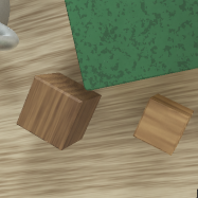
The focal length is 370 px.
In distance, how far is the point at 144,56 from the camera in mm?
224

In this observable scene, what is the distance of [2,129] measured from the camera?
1.031 feet

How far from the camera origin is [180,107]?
0.811 feet

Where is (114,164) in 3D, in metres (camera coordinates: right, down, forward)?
(0.012, 0.051, 0.282)

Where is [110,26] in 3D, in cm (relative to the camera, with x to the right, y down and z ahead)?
(0.7, -4.4, 22.9)

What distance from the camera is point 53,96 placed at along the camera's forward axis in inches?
9.84

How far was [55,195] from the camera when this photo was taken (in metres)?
0.304

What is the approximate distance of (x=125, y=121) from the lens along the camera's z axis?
0.901 feet

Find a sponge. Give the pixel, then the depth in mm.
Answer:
(154, 21), 219 mm

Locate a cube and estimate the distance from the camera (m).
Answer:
(163, 123), 0.235 m

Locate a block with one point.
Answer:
(57, 109)

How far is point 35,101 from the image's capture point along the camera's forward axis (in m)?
0.255

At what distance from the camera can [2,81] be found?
12.13 inches
